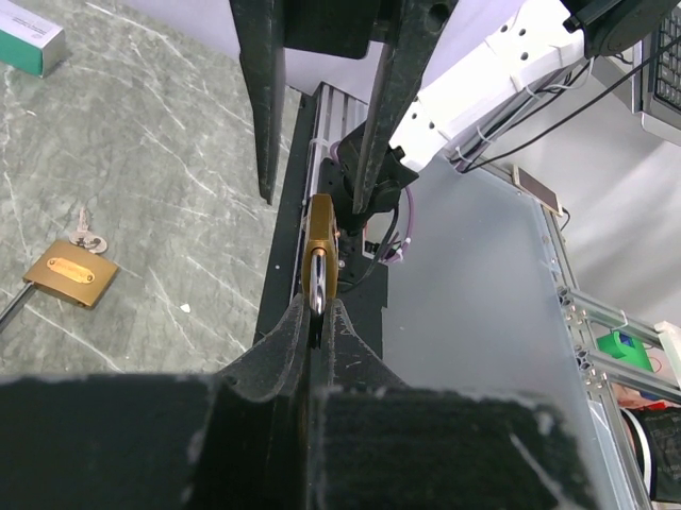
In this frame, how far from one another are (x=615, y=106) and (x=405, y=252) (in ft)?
1.922

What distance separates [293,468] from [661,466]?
87.7 cm

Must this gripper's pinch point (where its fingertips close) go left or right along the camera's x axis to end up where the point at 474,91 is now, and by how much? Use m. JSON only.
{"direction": "right", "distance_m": 0.137}

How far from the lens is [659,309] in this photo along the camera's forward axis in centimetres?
145.9

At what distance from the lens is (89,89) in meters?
0.478

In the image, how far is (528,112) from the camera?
71.5 cm

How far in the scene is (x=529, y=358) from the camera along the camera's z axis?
0.622 metres

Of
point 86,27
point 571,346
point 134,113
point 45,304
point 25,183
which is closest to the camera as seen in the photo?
point 45,304

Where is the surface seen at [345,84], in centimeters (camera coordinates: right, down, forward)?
(1.1, -30.4, 72.7)

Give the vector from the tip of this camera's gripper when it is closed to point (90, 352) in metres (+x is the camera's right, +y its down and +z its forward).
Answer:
(-0.202, 0.062, 0.197)

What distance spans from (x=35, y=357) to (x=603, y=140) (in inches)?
41.02

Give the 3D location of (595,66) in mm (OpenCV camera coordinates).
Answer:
(404, -302, 650)

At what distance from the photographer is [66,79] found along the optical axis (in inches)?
18.49

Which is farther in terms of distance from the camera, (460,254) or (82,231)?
(460,254)

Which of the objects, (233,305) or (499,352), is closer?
(233,305)

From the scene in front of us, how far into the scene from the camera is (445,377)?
0.520m

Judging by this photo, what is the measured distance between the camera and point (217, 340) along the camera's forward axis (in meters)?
0.405

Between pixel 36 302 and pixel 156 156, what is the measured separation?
0.681 ft

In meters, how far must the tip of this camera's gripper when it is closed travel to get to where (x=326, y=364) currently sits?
0.063

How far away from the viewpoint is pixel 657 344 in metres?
0.821

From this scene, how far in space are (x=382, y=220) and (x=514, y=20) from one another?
30.3cm

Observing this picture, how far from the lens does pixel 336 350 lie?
94 millimetres

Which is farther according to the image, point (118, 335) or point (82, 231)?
point (82, 231)

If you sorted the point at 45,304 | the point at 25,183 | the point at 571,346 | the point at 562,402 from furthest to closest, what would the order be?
1. the point at 571,346
2. the point at 562,402
3. the point at 25,183
4. the point at 45,304

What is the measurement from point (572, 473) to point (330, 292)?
11.8 centimetres

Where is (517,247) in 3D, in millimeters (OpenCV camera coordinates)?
(331, -20, 769)

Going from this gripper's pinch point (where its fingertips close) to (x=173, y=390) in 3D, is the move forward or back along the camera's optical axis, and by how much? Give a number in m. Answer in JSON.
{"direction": "back", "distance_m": 0.115}
